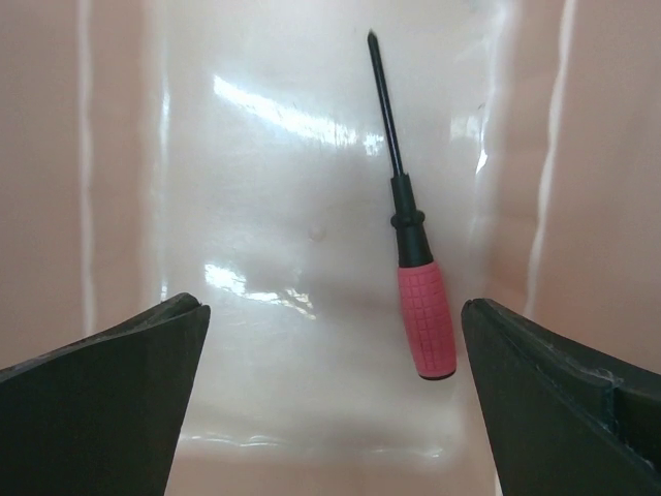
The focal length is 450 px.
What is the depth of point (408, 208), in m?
0.210
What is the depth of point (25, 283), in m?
0.166
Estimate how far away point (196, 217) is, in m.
0.215
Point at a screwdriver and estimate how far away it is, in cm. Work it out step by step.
Position in the image: (422, 299)
Opposite edges: (367, 40), (440, 378)
Size in pixels = √((440 − 367)² + (378 − 40)²) = 346 px
Actual size ≈ 16.0 cm
Distance = focal length × actual size ÷ size in pixels = 450 × 16.0 ÷ 346 = 20.8 cm
